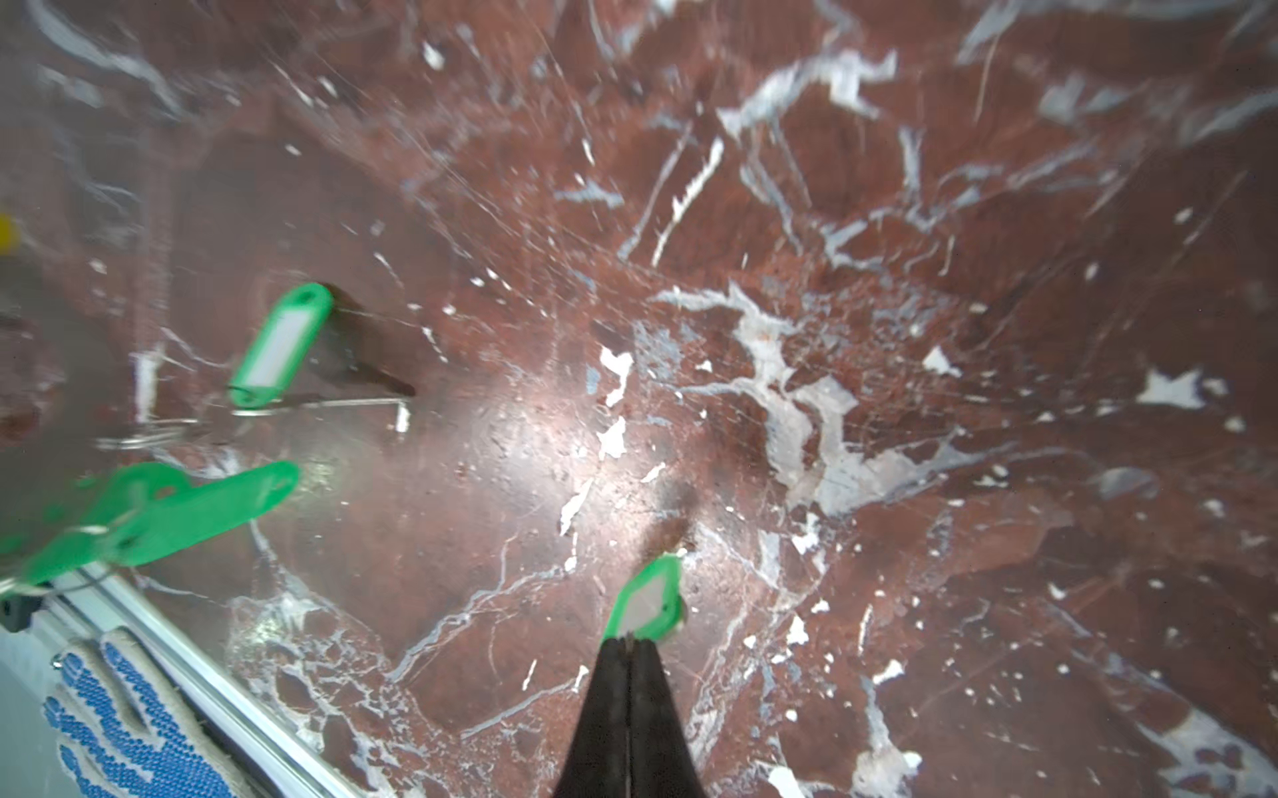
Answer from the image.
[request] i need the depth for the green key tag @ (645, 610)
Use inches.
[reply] 5.8 inches.
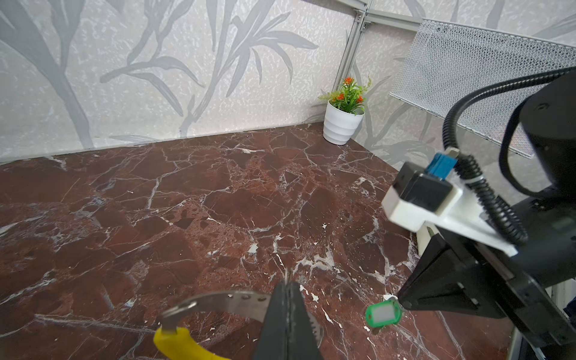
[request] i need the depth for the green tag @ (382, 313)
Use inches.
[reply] 9.4 inches.
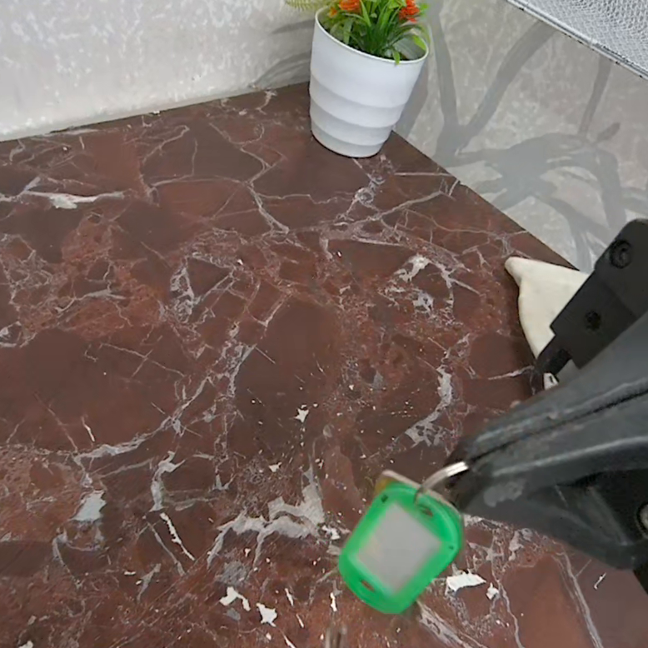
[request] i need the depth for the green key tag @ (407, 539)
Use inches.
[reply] 4.9 inches.
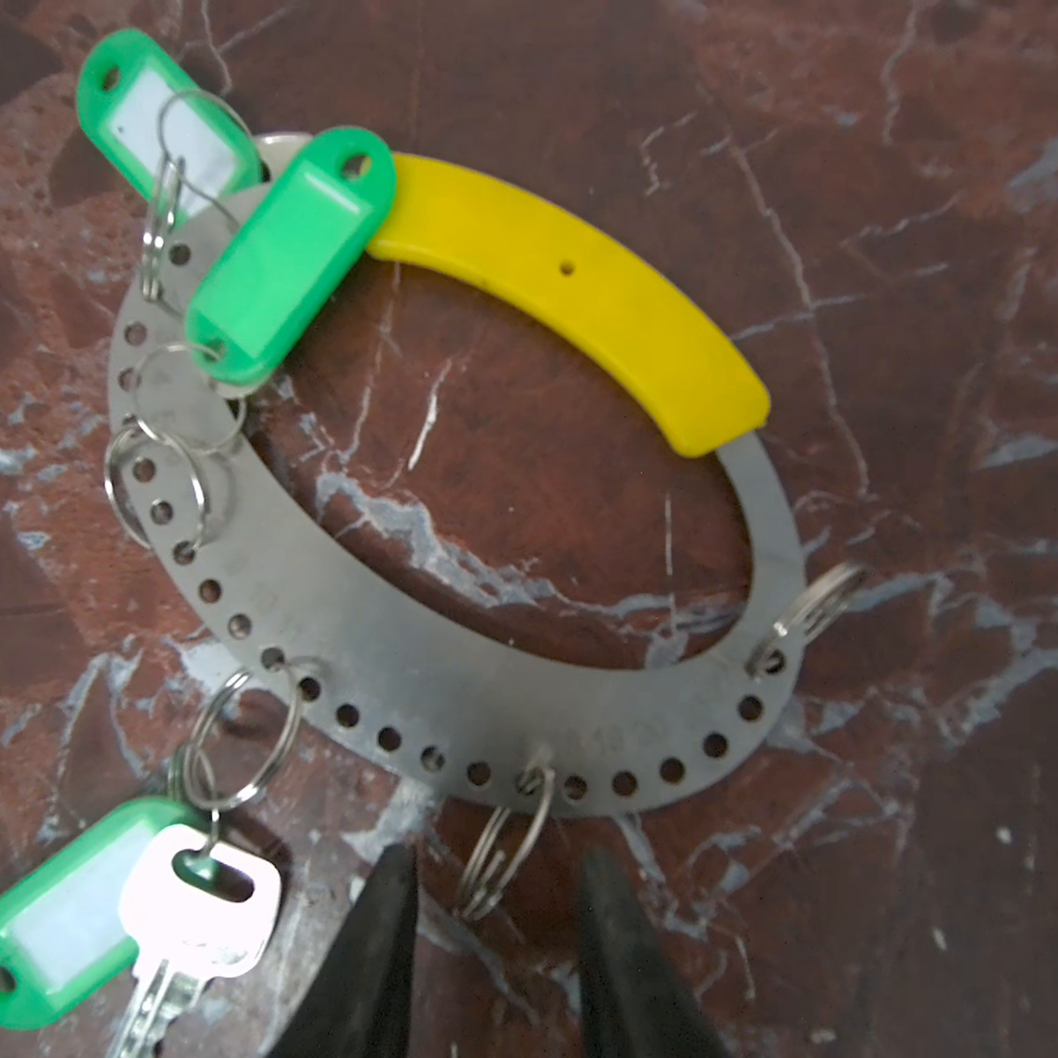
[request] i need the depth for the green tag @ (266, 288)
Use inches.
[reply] 4.1 inches.
